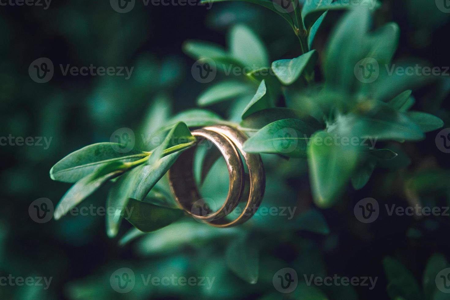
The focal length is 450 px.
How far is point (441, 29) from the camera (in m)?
0.13
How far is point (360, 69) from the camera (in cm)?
10.2
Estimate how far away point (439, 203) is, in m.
0.12
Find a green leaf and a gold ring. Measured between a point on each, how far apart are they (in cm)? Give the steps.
Green leaf: pixel (90, 161), depth ≈ 9.2 cm
Gold ring: pixel (253, 176), depth ≈ 9.5 cm
Difference in the image plane ≈ 3.4 cm
Depth difference = 9.5 − 9.2 = 0.3 cm
Total distance = √(difference in the image plane² + depth difference²) = √(3.4² + 0.3²) = 3.4 cm
